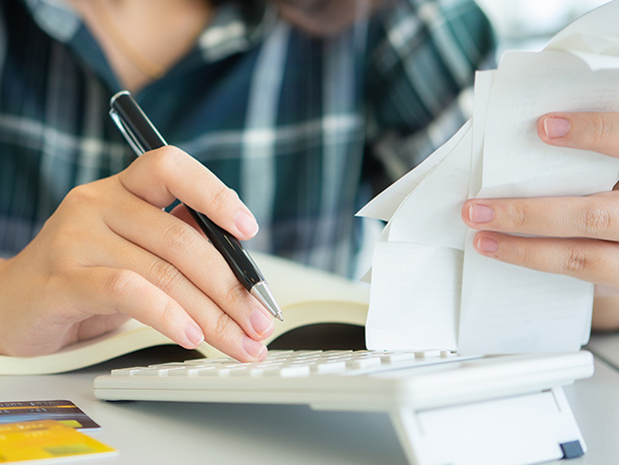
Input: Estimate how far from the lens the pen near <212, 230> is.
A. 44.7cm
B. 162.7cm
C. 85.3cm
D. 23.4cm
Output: A.
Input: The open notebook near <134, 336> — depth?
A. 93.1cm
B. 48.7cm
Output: B.
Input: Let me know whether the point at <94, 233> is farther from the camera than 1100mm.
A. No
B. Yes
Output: A.
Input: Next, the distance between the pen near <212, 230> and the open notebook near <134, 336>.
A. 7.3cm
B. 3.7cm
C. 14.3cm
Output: A.
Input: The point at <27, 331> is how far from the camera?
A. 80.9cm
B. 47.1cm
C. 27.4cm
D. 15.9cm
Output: B.
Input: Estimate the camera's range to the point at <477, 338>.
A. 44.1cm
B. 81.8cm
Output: A.
